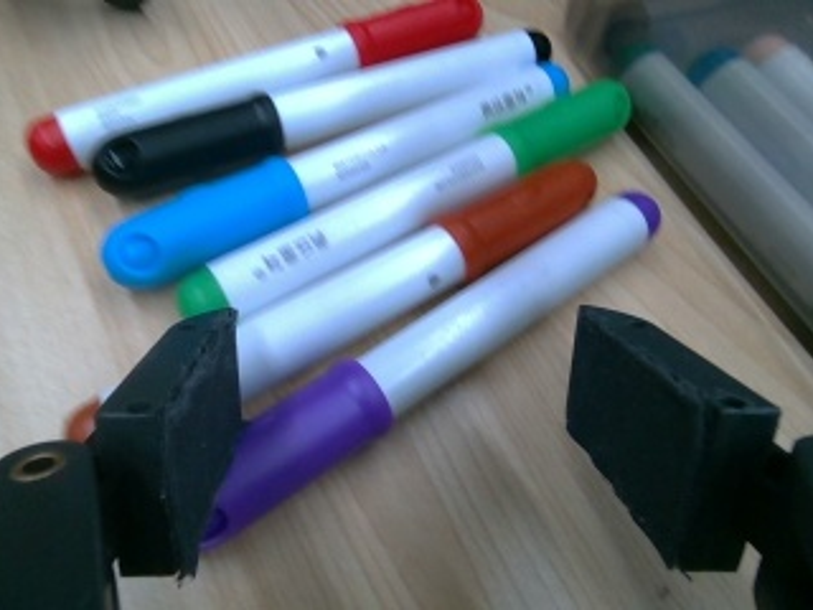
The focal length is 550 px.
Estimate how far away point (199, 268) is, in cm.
12.4
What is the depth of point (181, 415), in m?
0.065
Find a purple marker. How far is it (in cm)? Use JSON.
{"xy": [341, 413], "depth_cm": 10.5}
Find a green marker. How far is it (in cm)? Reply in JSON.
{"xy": [295, 255], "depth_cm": 12.1}
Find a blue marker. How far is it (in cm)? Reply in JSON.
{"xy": [224, 212], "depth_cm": 12.4}
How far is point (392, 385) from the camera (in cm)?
10.8
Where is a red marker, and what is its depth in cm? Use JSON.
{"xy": [415, 29], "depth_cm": 16.1}
